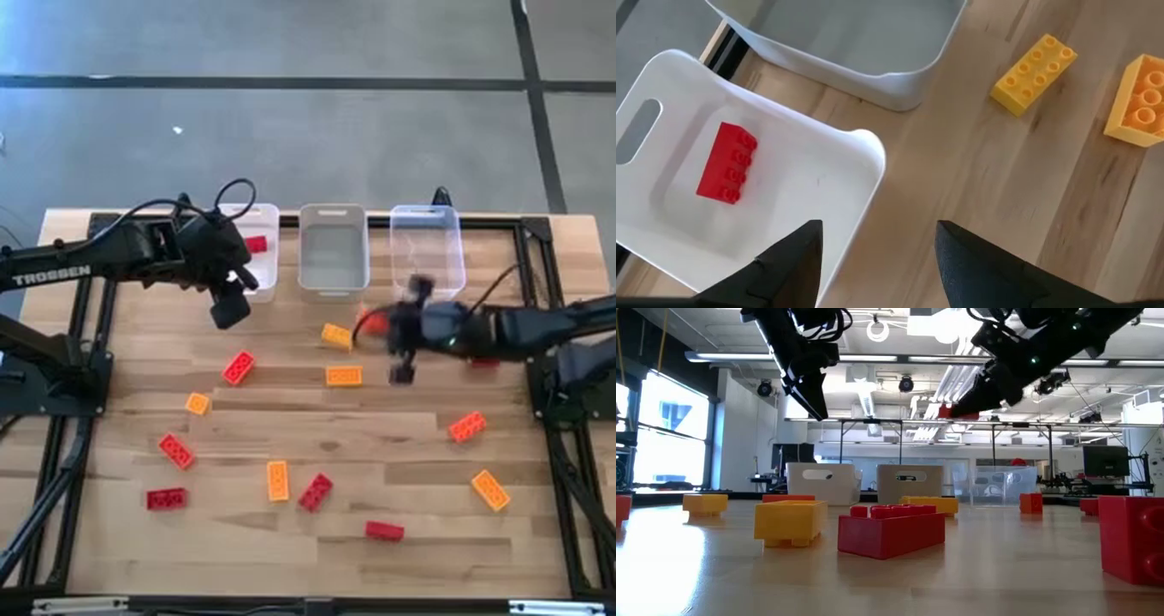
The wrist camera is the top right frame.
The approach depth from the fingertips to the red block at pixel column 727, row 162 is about 154 mm.
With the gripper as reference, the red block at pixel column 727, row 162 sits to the left.
